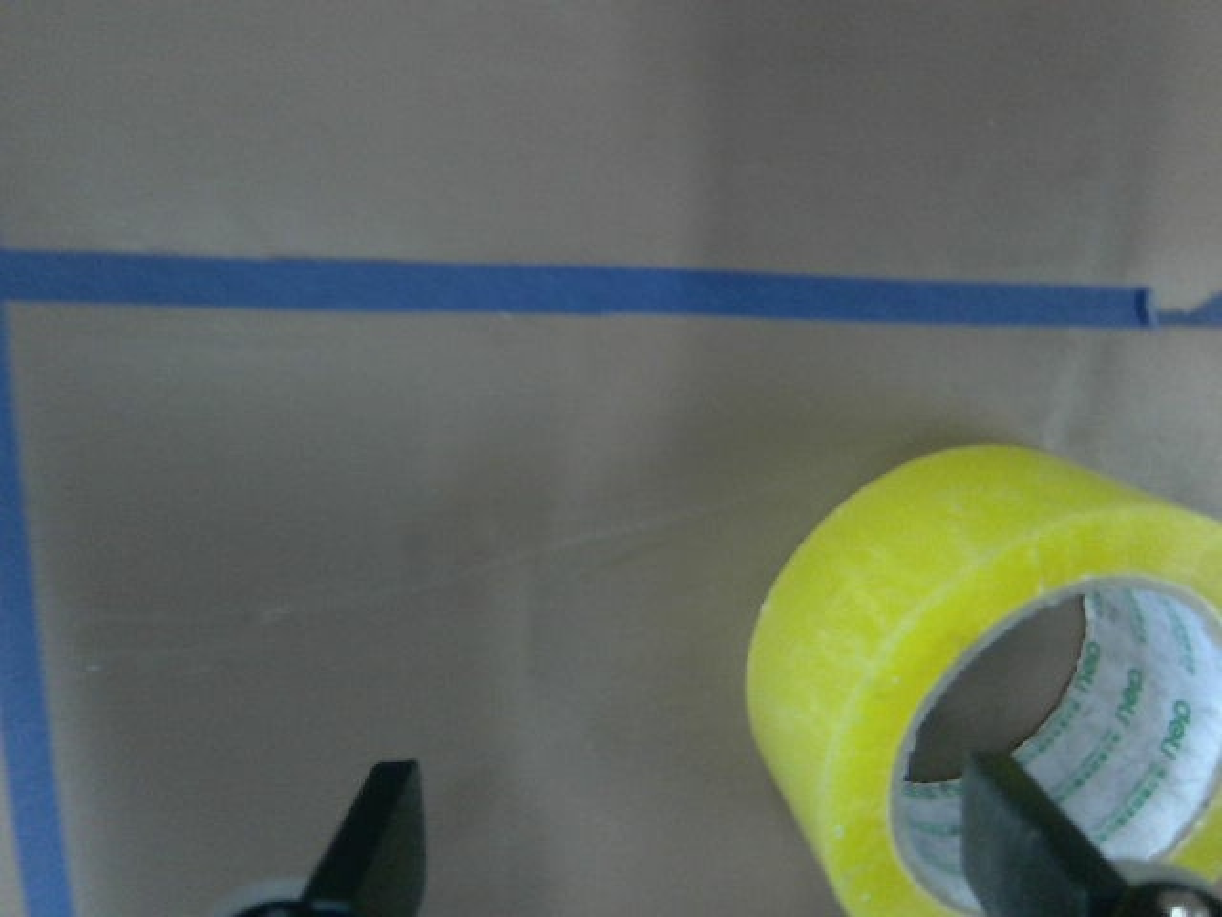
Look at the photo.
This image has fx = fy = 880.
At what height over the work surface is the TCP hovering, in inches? 2.2 inches
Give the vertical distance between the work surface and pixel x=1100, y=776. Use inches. 0.9 inches
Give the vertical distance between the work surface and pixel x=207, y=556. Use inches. 0.0 inches
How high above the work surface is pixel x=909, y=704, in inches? 1.9 inches
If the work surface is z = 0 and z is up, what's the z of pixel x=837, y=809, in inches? 1.8 inches
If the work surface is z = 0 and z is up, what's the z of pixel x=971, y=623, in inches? 2.0 inches
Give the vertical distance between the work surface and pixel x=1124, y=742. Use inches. 0.9 inches
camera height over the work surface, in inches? 7.5 inches
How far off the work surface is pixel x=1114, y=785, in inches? 1.1 inches
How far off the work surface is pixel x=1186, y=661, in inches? 1.3 inches
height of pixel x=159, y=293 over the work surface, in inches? 0.0 inches
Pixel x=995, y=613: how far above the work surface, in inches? 2.0 inches
